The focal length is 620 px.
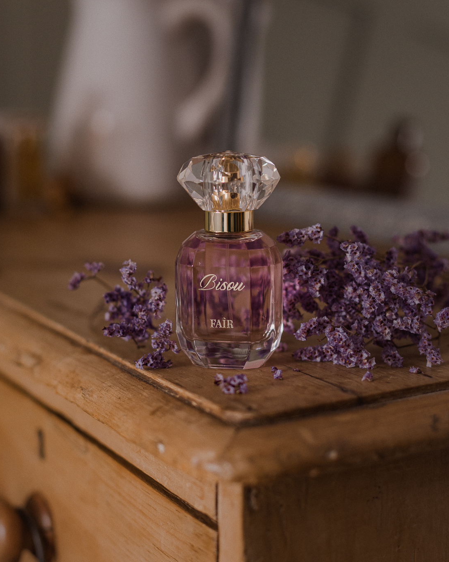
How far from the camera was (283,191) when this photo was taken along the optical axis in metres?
1.05

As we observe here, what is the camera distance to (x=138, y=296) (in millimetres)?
396

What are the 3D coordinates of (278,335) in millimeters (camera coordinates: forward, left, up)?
(373, -32, -33)

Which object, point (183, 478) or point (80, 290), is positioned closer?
point (183, 478)

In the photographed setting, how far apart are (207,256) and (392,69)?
2.19ft

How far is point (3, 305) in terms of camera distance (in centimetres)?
52

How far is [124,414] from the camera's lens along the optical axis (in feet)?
1.07

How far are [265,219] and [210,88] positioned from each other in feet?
0.78

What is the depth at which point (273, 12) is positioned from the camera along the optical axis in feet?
3.55

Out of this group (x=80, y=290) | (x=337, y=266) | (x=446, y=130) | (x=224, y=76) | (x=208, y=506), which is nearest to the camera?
(x=208, y=506)

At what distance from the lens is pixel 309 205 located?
98cm

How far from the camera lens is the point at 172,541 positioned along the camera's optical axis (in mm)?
352

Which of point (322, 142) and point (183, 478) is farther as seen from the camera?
point (322, 142)

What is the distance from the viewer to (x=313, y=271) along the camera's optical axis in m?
0.38

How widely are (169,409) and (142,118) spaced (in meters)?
0.76

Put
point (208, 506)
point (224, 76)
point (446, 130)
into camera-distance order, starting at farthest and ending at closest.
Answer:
point (224, 76), point (446, 130), point (208, 506)

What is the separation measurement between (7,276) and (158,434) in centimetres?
38

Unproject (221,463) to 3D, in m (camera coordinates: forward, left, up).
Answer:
(0.27, 0.00, -0.08)

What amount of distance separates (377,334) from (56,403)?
23cm

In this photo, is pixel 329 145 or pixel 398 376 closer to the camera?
pixel 398 376

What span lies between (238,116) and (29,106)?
2.13 feet

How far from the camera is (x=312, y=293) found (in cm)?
37

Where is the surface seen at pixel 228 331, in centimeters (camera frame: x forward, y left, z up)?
(36, 0, -3)
